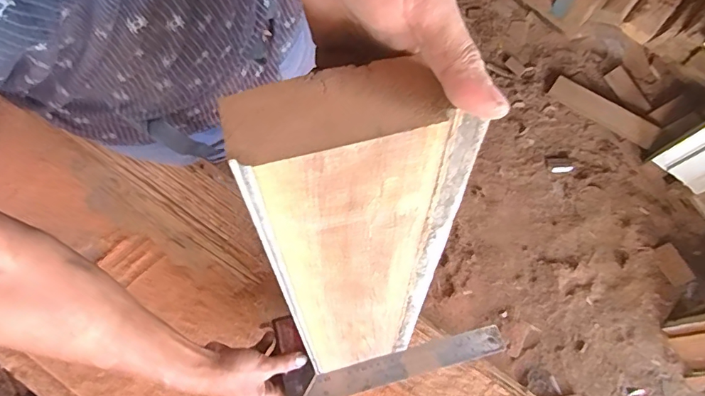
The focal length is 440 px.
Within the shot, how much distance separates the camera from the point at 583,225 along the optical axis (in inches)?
50.68

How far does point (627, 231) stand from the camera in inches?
50.37

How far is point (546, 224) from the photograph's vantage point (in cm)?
129.4

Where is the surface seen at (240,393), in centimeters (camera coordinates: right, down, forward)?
(-13.0, 22.7, 51.2)

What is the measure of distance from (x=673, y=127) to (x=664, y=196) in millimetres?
196

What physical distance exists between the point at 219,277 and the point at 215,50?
15.23 inches

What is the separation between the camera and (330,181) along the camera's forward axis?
219 mm

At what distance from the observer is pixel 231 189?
70.0 centimetres

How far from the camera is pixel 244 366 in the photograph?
0.517 m

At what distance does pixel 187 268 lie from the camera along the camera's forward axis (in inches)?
26.37

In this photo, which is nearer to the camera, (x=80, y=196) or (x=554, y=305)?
(x=80, y=196)

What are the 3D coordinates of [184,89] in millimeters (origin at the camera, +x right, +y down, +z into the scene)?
(-153, -99, 403)

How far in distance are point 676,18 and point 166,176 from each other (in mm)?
1269

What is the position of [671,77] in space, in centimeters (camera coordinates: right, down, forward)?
(94.9, -36.0, 131.5)

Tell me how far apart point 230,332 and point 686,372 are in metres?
1.207

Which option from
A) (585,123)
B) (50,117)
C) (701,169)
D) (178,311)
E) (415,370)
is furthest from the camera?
(585,123)

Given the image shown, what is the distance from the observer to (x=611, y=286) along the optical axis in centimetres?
125.2

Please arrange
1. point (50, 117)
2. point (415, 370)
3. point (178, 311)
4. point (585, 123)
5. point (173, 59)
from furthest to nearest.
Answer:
1. point (585, 123)
2. point (178, 311)
3. point (415, 370)
4. point (50, 117)
5. point (173, 59)

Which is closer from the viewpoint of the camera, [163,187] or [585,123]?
[163,187]

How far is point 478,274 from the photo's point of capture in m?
1.277

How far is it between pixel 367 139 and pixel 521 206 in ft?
3.968

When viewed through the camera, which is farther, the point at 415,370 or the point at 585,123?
the point at 585,123

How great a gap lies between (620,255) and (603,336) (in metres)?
0.238
